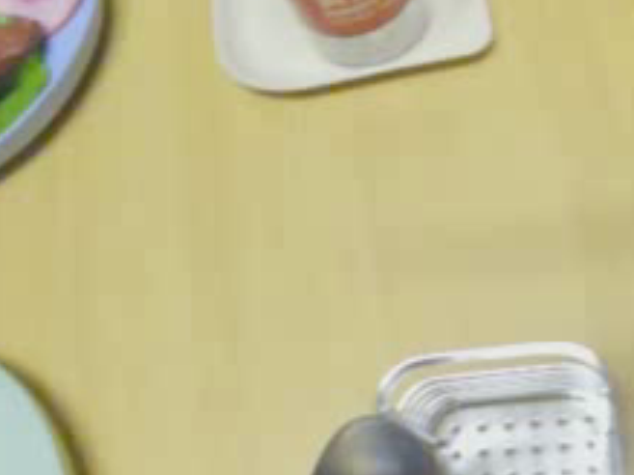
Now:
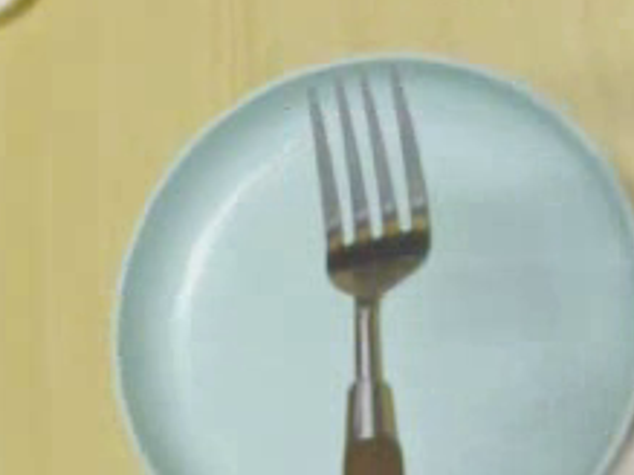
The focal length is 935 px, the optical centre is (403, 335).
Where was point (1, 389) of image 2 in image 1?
out of view
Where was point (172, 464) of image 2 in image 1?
out of view
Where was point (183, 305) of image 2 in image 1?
out of view
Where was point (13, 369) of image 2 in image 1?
out of view
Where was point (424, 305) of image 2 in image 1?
out of view
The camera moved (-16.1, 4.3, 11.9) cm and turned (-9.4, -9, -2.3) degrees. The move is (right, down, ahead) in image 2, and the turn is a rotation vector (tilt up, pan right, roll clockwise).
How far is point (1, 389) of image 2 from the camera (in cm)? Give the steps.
In image 1: out of view, so can't triangulate
Estimated depth ≈ 41.1 cm
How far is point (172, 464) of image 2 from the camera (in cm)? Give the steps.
In image 1: out of view, so can't triangulate
Estimated depth ≈ 34.6 cm
